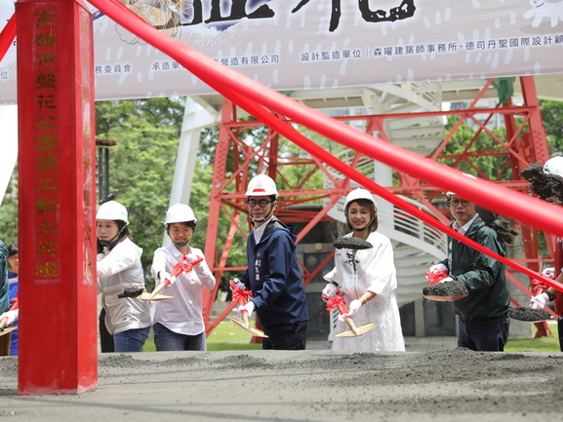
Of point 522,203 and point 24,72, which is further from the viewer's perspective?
point 24,72

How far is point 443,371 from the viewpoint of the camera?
3.58 metres

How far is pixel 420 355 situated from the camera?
14.1 ft

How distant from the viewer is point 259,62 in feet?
20.4

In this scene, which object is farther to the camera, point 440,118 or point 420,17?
point 440,118

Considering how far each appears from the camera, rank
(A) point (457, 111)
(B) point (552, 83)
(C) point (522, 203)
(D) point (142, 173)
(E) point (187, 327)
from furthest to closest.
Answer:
(D) point (142, 173), (B) point (552, 83), (A) point (457, 111), (E) point (187, 327), (C) point (522, 203)

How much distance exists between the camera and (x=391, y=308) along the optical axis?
5.17m

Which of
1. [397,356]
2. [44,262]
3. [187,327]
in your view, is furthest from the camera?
[187,327]

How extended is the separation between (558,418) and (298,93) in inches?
489

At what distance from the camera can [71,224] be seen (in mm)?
3362

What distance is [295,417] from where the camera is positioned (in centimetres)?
262

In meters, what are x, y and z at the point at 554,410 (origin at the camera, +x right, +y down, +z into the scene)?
(0.99, 0.72, 2.57)

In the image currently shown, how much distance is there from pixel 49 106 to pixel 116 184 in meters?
18.1

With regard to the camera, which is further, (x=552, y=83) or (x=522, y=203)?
(x=552, y=83)

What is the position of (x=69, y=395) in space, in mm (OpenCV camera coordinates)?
(-983, 856, 3282)

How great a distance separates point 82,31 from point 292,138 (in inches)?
50.1

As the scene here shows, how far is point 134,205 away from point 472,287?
54.7ft

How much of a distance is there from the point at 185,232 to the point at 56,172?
248 centimetres

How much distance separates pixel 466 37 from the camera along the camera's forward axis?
606 centimetres

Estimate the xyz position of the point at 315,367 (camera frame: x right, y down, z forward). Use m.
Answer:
(0.19, 0.88, 3.99)

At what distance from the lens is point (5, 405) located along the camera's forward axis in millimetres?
3033

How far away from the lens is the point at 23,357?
3.32m

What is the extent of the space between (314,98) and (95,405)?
14.6 m
